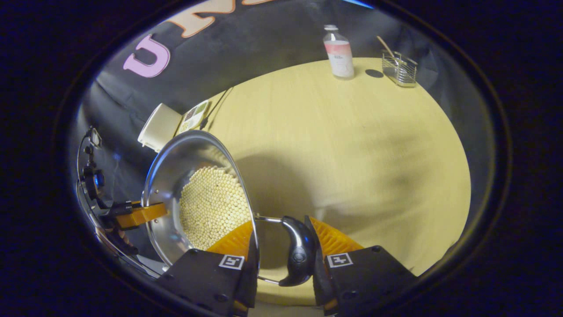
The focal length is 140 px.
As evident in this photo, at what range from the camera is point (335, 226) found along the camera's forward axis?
192mm

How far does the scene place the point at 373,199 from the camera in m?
0.19

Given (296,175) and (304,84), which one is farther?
(304,84)

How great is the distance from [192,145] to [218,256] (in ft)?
0.59

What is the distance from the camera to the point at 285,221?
0.11 metres

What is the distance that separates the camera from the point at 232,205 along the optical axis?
181mm

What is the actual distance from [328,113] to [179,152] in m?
0.30

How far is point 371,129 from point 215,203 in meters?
0.32

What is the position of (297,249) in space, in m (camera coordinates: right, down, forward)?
(0.011, 0.073, 0.086)

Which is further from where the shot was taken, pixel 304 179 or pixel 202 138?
pixel 304 179

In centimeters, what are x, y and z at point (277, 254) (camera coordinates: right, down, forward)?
(-0.8, 17.7, 19.1)

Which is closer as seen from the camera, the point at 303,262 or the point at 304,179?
the point at 303,262

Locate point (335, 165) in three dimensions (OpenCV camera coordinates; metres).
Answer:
(0.092, 0.006, 0.233)

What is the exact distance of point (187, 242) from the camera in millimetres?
187

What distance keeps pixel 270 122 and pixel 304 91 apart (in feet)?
0.45

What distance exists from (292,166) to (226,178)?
0.12 metres

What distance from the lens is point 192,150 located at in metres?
0.19

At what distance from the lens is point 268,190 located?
0.853ft

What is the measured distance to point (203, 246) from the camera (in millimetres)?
173

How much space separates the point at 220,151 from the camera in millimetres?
165

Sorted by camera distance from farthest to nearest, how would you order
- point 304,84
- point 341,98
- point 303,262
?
point 304,84
point 341,98
point 303,262

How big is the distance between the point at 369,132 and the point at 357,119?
0.04m

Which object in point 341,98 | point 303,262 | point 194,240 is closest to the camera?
point 303,262
